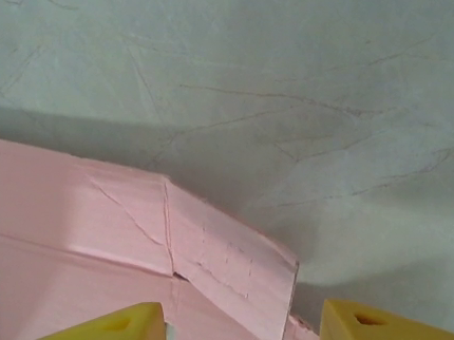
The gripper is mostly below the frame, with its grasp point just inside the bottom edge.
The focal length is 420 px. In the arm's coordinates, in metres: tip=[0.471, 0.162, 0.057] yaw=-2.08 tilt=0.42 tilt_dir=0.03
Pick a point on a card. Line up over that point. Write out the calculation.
Card: at (6, 230)
Where the gripper would land: (260, 284)
Offset right in the picture ≈ -0.100 m
Offset up in the picture ≈ 0.006 m
Picture right, in the arm's axes = (cos(yaw), sin(yaw)) = (cos(-2.08), sin(-2.08)) = (-0.487, -0.873)
Picture up, in the arm's axes = (-sin(yaw), cos(yaw)) = (0.873, -0.487)
Move = offset right * picture right + offset up * picture up = -0.100 * (-0.487, -0.873) + 0.006 * (0.873, -0.487) = (0.054, 0.084) m
Goal = tip + move = (0.471, 0.162) + (0.054, 0.084) = (0.525, 0.246) m
Length of the move = sqrt(0.054^2 + 0.084^2) = 0.100 m
Lined up before moving (within 0.02 m)? 0.100 >= 0.02, so no
